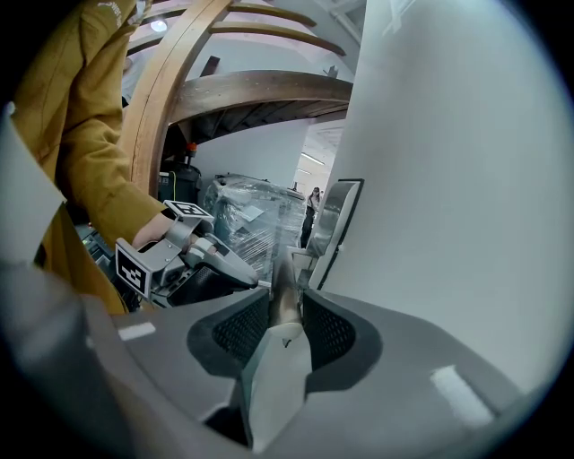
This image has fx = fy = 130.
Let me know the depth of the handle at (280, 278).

0.13 m

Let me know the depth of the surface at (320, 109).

1.36 m

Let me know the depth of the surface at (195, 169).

1.02 m

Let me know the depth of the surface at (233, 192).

0.73 m

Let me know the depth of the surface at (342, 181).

0.18 m

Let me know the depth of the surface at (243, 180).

0.83 m

